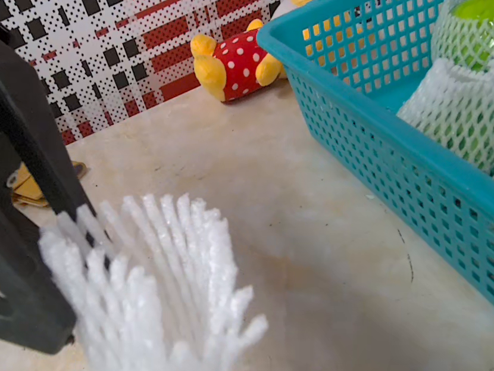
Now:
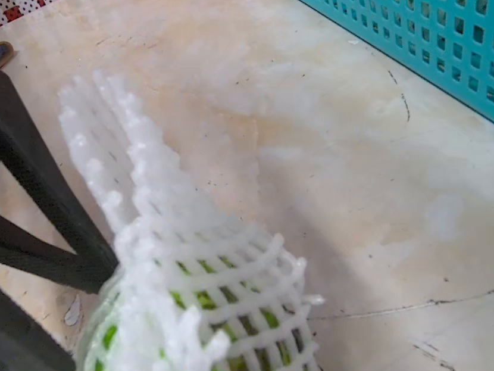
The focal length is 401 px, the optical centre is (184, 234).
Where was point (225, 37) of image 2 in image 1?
[263, 178]
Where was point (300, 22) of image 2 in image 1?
[326, 171]
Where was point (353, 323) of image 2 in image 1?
out of view
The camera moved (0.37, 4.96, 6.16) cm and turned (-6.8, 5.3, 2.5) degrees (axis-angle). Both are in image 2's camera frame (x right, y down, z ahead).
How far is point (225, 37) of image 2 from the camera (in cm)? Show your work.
In image 1: (263, 178)
Lens distortion: small, but non-square pixels can throw off triangulation
Depth ≈ 32.8 cm
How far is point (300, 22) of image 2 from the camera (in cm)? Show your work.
In image 1: (326, 171)
Lens distortion: small, but non-square pixels can throw off triangulation
Depth ≈ 31.2 cm
